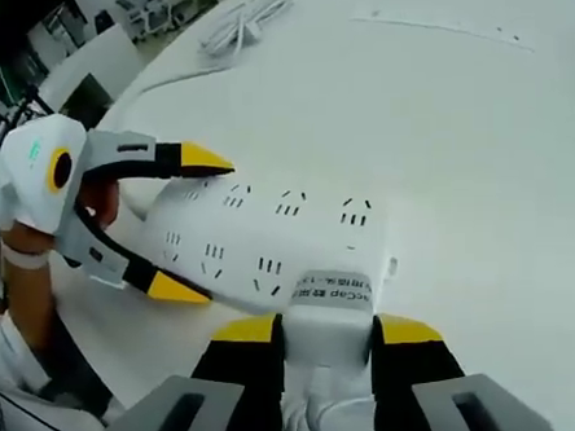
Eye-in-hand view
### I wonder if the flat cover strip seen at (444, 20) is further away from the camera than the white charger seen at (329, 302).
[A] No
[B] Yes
[B] Yes

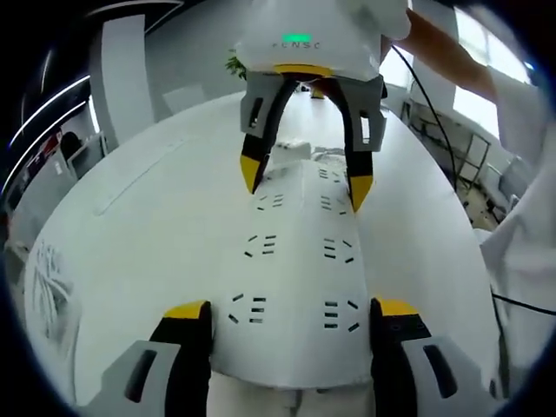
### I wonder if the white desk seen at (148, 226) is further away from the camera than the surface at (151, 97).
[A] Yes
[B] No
[B] No

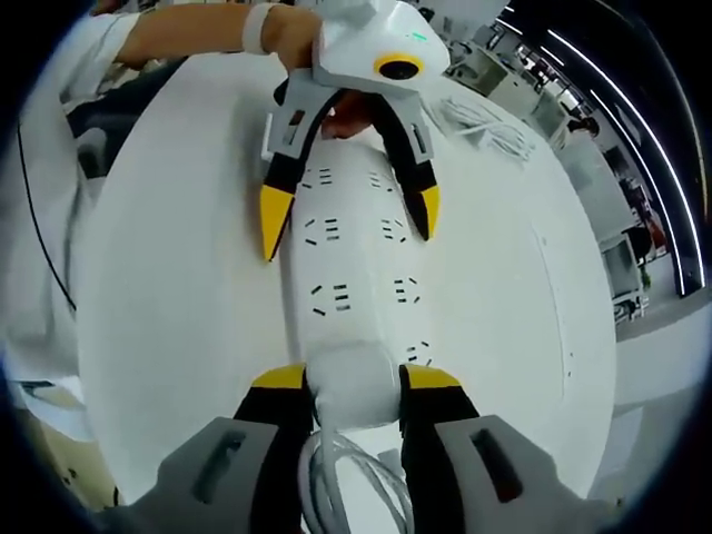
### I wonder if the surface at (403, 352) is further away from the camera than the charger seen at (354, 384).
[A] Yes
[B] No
[A] Yes

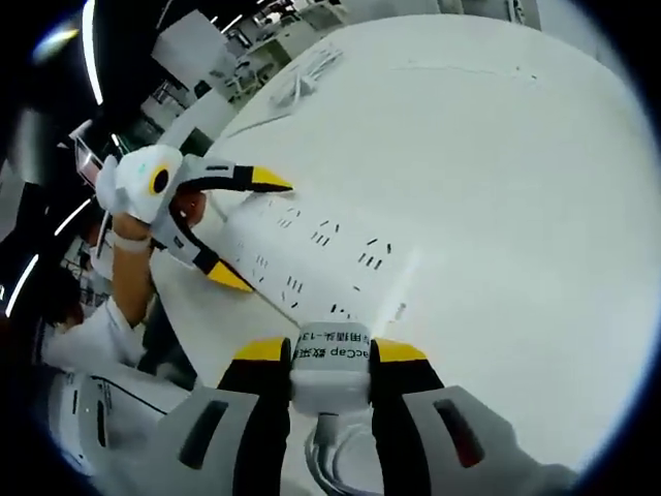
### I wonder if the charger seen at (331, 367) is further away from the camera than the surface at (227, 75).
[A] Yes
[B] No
[B] No

